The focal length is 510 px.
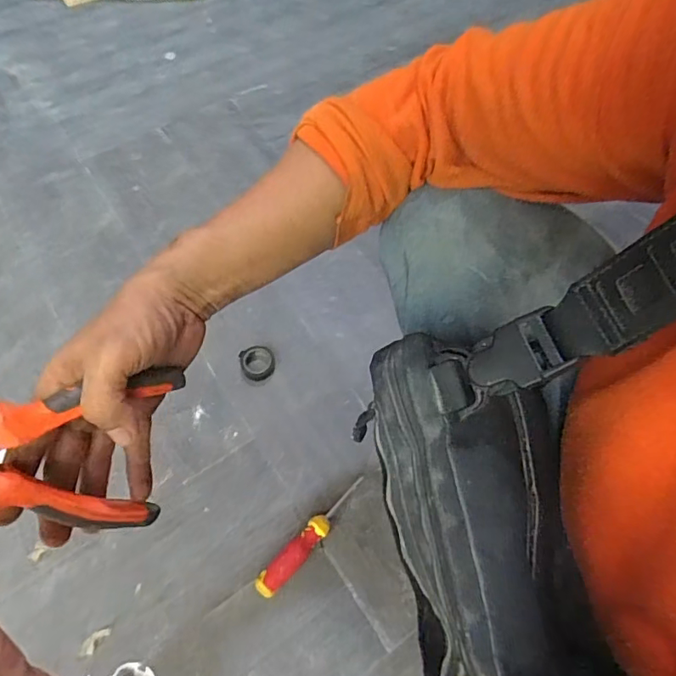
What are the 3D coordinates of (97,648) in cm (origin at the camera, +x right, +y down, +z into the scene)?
(-27.1, 34.9, 57.4)

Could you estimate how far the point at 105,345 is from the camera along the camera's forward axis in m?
0.30

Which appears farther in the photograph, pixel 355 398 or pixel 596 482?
pixel 355 398

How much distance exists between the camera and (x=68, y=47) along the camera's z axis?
1.02m

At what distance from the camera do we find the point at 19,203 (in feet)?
2.79

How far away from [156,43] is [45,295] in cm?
58.2

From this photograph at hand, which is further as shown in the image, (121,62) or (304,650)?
(121,62)

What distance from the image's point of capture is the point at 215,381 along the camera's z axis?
2.398 ft

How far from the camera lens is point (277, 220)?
342 mm

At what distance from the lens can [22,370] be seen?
2.364 feet

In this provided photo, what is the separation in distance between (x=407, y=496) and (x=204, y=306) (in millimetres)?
182

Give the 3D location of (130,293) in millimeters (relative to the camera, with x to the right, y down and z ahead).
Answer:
(-128, -28, 315)

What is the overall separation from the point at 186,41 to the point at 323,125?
34.38 inches

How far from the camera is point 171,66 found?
998 mm

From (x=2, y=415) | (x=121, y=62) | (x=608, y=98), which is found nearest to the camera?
(x=608, y=98)

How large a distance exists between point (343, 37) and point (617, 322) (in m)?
1.06

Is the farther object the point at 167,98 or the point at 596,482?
the point at 167,98

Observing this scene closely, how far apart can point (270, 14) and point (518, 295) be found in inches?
41.28

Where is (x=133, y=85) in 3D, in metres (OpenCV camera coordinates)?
(-0.388, -0.480, 0.970)

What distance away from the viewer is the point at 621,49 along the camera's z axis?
0.24 m

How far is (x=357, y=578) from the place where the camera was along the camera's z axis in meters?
0.62

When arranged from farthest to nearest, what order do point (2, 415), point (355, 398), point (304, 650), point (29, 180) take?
point (29, 180), point (355, 398), point (304, 650), point (2, 415)
